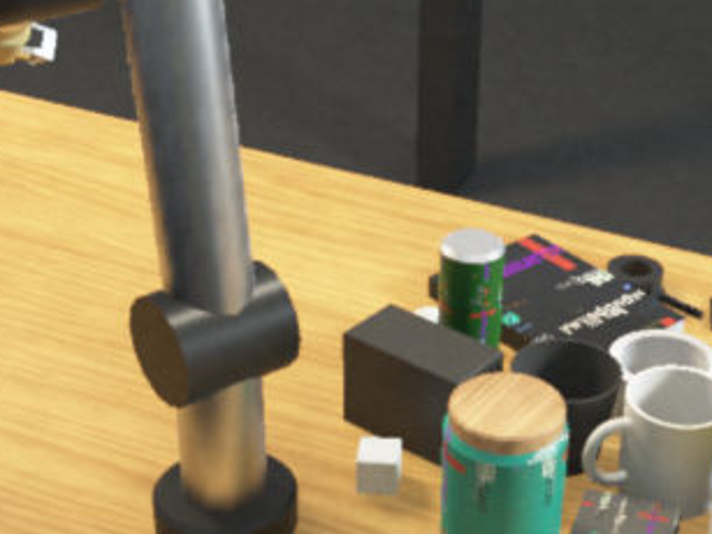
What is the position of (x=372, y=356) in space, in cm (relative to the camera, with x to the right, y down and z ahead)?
(1.3, 7.0, 118.6)

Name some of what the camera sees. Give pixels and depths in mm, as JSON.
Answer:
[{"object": "mug", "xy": [664, 449], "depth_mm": 1095}]

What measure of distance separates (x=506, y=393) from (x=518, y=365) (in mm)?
150

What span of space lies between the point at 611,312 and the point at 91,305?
466 millimetres

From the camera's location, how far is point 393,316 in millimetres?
1217

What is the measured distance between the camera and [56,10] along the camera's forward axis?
1.028 metres

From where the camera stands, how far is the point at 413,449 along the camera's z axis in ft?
3.928

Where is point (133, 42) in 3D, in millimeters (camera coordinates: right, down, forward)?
(-133, -135, 946)

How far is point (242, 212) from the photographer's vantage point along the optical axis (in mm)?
1002

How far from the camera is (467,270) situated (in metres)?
1.210

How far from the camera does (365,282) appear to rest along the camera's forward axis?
143.4 centimetres

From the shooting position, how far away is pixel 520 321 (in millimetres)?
1331

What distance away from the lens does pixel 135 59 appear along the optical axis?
3.118 ft
